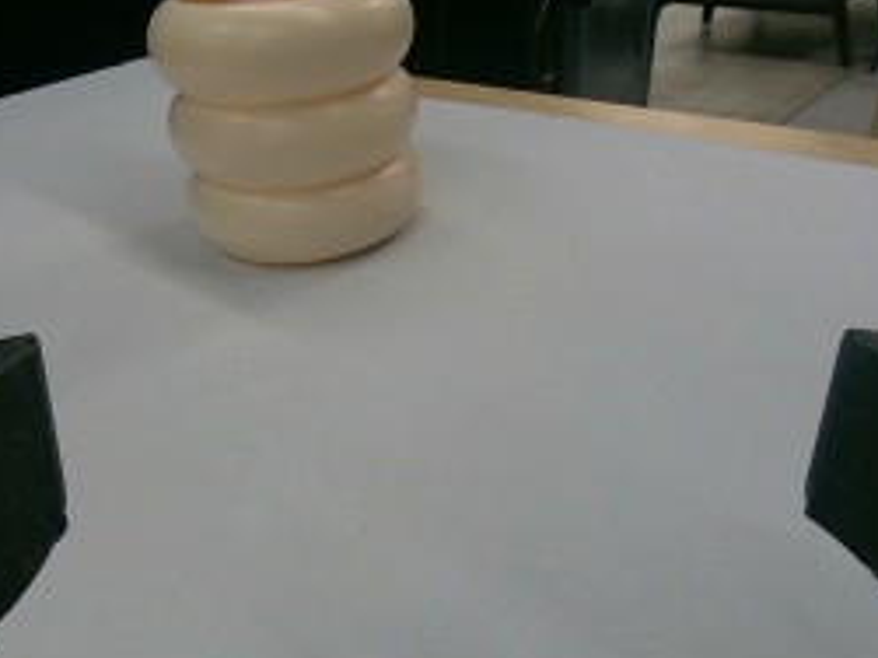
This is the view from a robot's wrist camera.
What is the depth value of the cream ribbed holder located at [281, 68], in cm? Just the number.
26.3
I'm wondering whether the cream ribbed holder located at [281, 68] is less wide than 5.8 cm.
No.
